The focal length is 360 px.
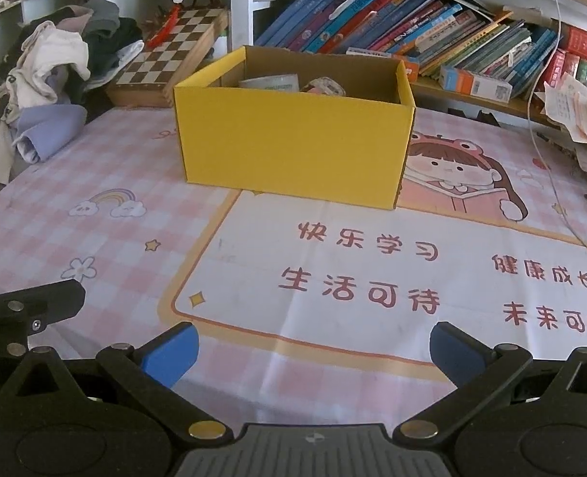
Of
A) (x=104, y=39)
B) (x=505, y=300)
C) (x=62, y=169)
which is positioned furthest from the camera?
(x=104, y=39)

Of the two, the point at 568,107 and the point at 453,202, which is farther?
the point at 568,107

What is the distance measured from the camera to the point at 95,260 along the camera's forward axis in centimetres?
31.2

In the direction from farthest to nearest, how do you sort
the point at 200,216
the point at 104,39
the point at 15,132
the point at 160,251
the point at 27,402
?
the point at 104,39, the point at 15,132, the point at 200,216, the point at 160,251, the point at 27,402

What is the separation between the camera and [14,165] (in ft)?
1.868

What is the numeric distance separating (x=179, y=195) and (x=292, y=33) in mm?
506

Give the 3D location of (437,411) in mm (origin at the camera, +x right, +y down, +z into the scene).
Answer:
(27, 33, 60)

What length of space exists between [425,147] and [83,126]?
0.553m

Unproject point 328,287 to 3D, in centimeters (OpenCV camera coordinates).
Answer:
(2.8, 4.0, 29.6)

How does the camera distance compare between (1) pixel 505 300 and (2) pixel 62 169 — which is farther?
(2) pixel 62 169

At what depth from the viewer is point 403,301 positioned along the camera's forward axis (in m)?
0.284

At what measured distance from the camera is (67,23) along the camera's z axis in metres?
0.556

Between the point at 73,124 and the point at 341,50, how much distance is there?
1.766ft

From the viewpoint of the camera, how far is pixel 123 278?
297 millimetres

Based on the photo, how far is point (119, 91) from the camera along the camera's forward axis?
0.587 m

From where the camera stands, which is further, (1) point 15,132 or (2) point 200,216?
(1) point 15,132

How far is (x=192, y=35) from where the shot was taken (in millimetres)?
621

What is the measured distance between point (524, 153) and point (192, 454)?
647 millimetres

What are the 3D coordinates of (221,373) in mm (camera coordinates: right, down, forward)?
(-51, 93, 235)

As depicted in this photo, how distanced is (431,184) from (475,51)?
0.411 meters

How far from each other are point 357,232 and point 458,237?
0.358 feet

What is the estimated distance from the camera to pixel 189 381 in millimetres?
230

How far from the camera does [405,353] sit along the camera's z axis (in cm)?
24.7
